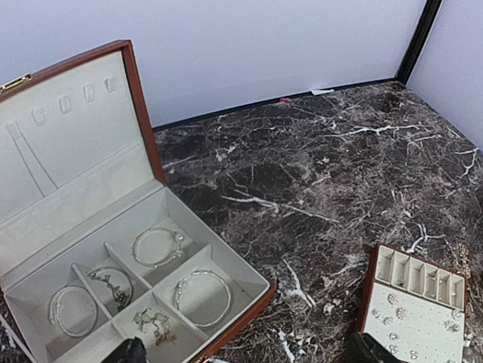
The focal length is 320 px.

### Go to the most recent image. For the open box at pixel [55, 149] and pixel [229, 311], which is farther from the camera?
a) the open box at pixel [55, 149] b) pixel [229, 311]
b)

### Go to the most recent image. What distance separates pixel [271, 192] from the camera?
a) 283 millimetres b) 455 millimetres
b)

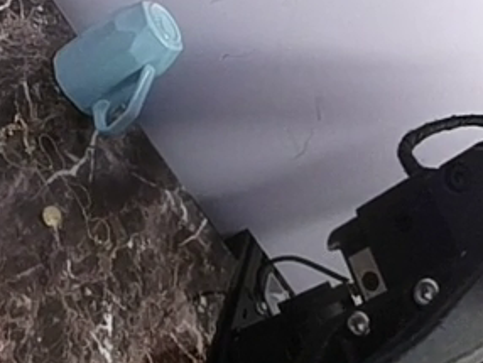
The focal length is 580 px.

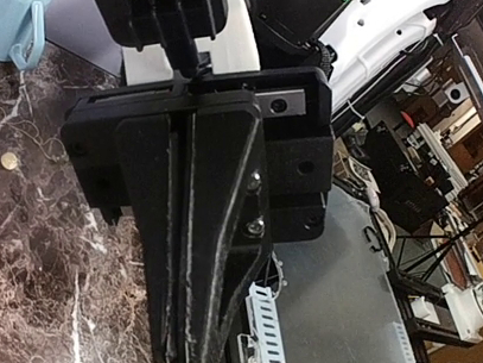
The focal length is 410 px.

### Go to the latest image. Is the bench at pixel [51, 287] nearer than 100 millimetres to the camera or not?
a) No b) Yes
a)

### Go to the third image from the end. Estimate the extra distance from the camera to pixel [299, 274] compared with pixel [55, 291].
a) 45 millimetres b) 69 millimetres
b)

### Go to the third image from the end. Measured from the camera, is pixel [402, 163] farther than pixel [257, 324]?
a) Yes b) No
a)

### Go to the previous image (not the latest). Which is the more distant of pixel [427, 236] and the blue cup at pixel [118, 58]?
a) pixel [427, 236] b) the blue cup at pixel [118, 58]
b)

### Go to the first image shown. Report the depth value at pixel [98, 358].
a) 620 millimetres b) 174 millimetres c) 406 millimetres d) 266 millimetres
d)

